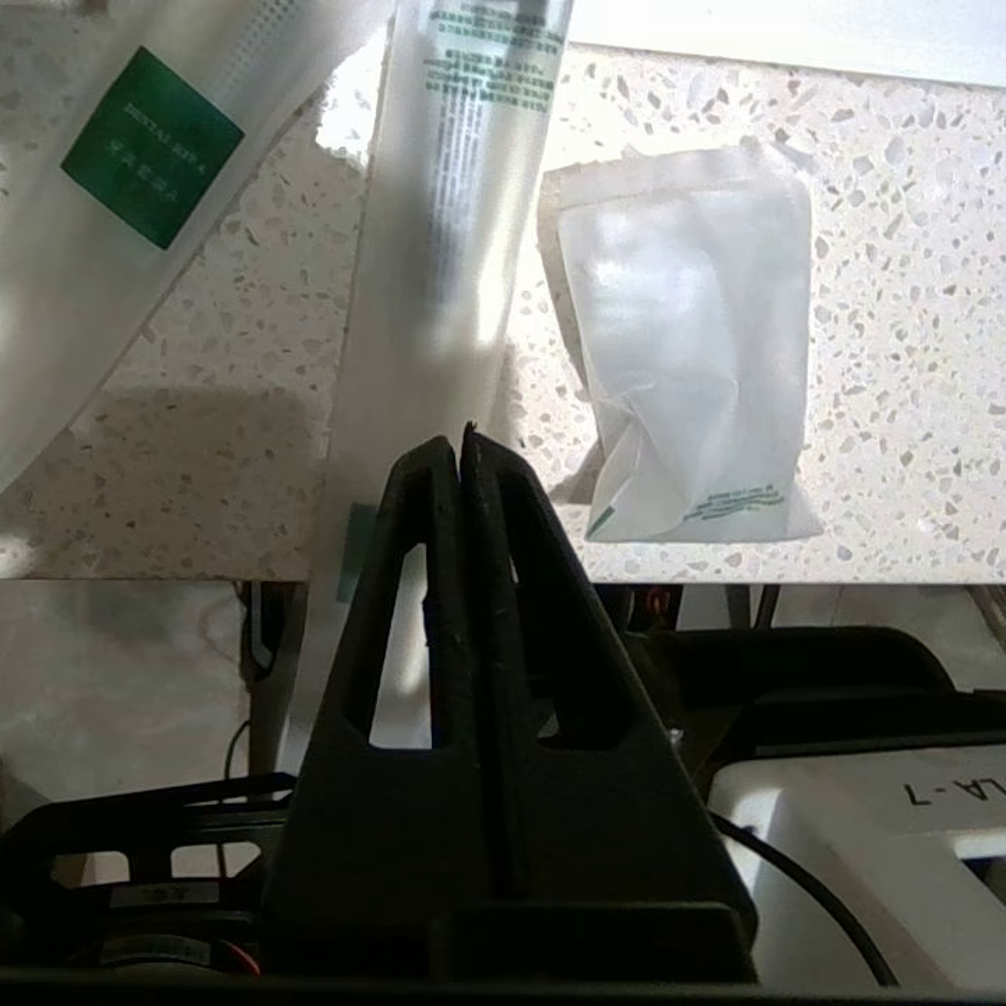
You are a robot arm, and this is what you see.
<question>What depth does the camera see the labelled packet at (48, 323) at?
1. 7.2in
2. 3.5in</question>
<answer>1. 7.2in</answer>
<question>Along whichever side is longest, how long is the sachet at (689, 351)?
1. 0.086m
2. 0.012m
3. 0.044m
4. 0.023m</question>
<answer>1. 0.086m</answer>
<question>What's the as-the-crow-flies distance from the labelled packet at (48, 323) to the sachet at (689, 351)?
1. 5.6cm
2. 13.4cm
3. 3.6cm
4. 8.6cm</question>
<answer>2. 13.4cm</answer>
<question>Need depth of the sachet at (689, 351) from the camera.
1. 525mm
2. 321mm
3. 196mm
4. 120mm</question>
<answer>3. 196mm</answer>
